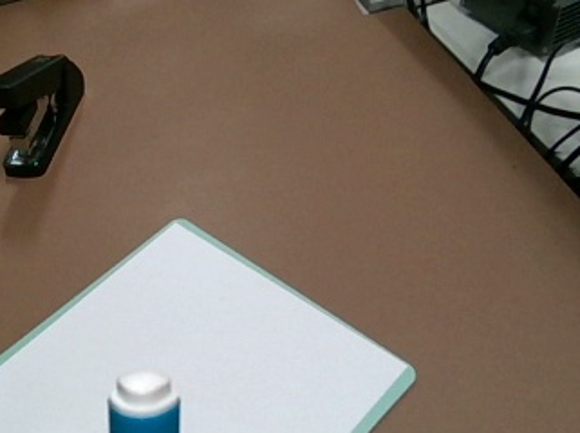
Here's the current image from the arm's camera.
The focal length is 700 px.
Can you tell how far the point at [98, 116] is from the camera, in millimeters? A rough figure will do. 653
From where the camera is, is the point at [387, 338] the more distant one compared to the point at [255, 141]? No
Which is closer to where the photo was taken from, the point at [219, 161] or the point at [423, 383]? point at [423, 383]
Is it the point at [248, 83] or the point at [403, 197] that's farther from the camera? point at [248, 83]
